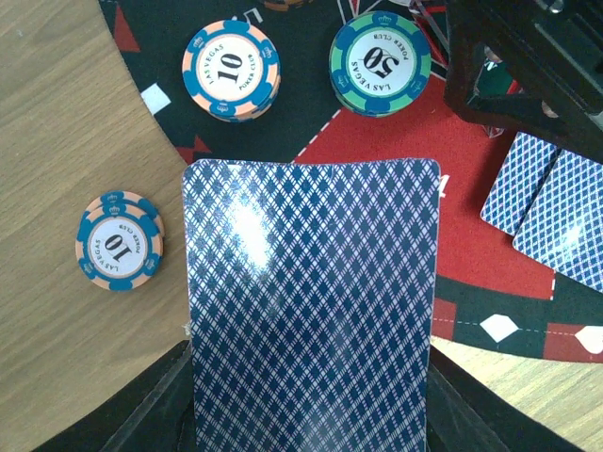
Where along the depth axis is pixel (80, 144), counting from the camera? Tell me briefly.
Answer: Measured from the camera, pixel (80, 144) is 6.8 inches away.
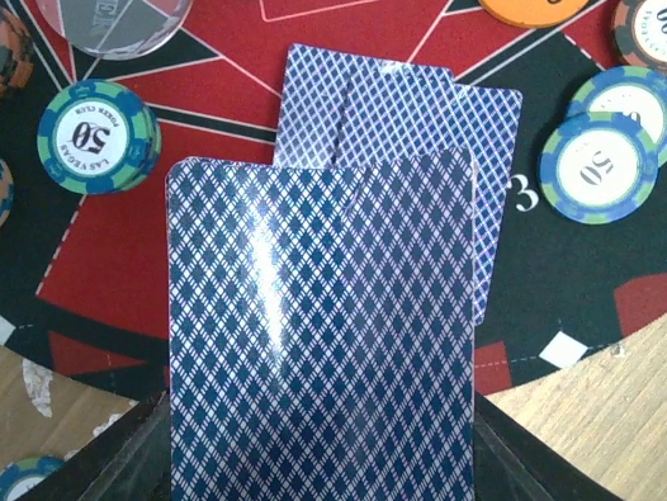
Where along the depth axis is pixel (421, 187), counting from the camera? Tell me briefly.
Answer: Measured from the camera, pixel (421, 187) is 3.1 inches away.
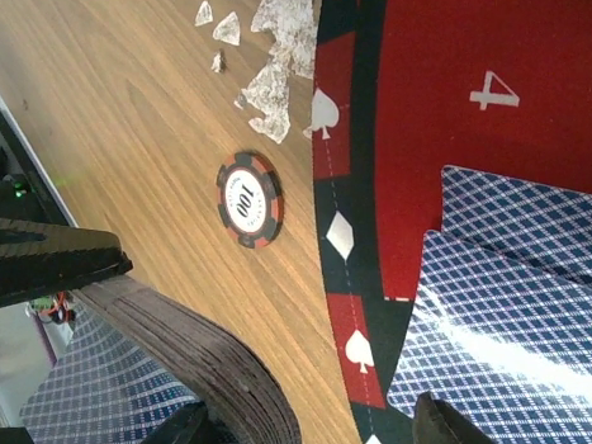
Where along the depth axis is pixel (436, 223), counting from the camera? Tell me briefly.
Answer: Measured from the camera, pixel (436, 223) is 5.7 inches away.
